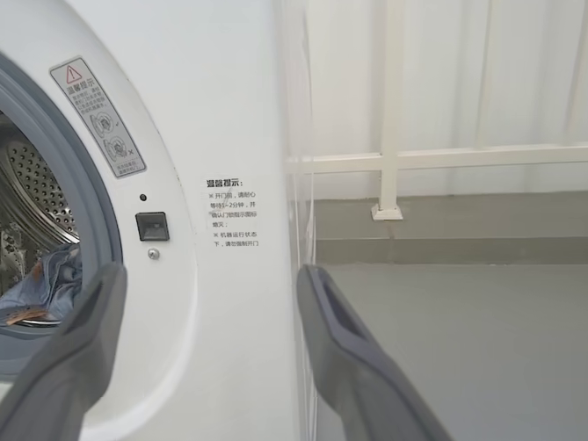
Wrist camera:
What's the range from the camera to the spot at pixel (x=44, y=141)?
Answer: 26.5 cm.
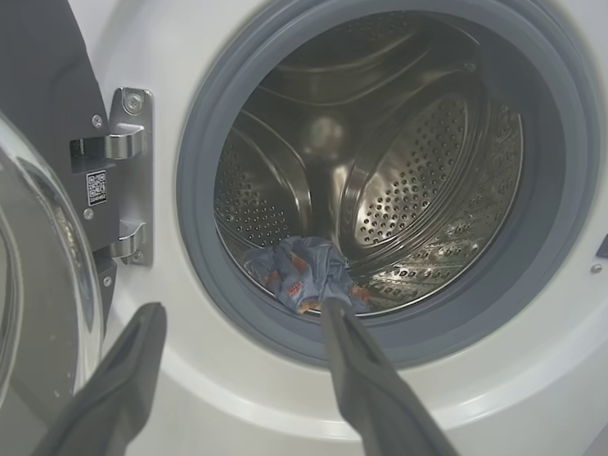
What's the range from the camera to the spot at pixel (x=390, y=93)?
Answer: 61.1 cm.
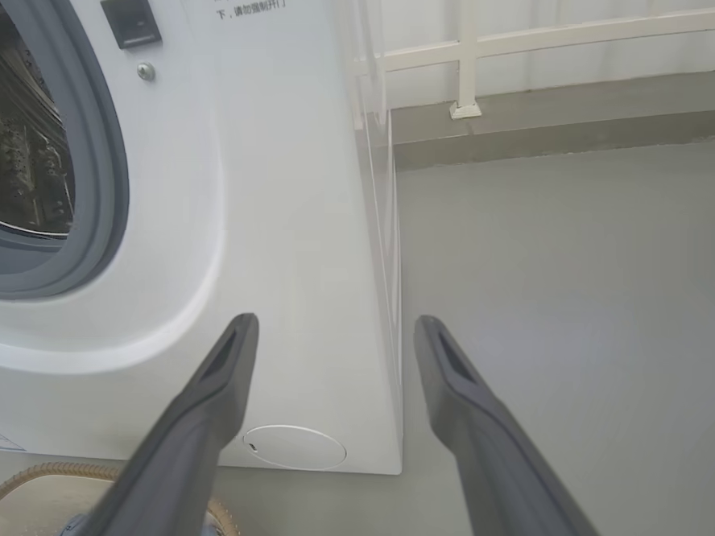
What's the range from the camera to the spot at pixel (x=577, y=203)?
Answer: 77.1 cm.
